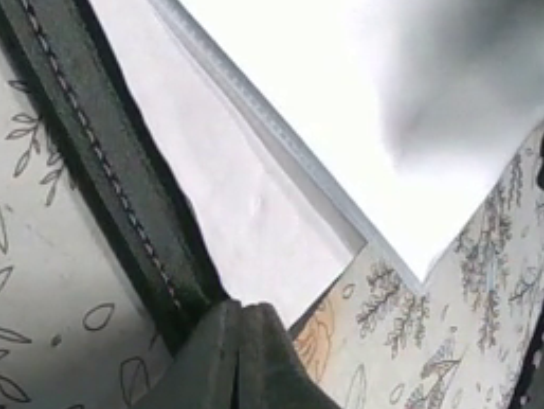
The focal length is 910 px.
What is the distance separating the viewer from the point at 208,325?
0.420ft

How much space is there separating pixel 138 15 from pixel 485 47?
8.1 centimetres

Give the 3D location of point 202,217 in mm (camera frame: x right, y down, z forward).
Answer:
(-11, 2, 142)

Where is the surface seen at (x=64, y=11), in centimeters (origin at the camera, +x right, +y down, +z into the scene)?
(-2.7, -2.5, 11.6)

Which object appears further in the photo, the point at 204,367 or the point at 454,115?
the point at 454,115

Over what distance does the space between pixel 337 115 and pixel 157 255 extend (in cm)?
4.5

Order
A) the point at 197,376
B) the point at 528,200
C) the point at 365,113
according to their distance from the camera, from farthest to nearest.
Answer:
the point at 528,200 > the point at 365,113 > the point at 197,376

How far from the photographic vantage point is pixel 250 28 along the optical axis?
14.4 centimetres

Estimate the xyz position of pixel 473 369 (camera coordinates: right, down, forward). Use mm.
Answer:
(55, 45, 250)

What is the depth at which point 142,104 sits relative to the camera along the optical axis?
0.129 meters

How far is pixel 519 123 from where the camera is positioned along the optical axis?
0.621 feet

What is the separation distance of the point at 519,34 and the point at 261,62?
6.5cm

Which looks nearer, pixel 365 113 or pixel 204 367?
pixel 204 367

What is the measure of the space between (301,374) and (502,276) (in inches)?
6.53

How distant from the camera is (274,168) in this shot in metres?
0.155

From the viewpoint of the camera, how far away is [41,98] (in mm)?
117

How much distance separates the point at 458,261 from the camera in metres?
0.237

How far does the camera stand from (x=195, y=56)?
0.449 ft

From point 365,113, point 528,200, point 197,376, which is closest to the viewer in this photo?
point 197,376

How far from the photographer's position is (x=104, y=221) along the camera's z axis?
0.130m

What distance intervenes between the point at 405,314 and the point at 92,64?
0.382ft
